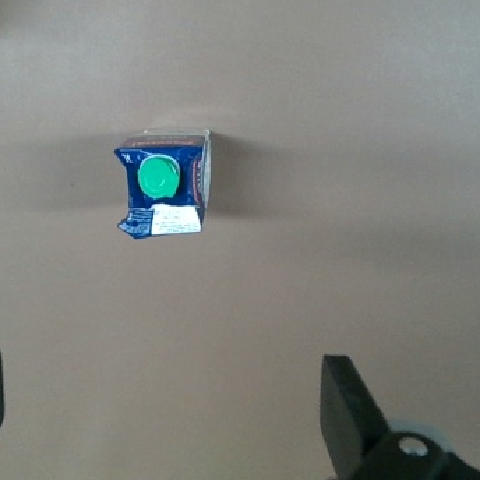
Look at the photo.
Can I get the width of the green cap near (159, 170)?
3.2 cm
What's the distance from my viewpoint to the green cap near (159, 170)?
41.8 cm
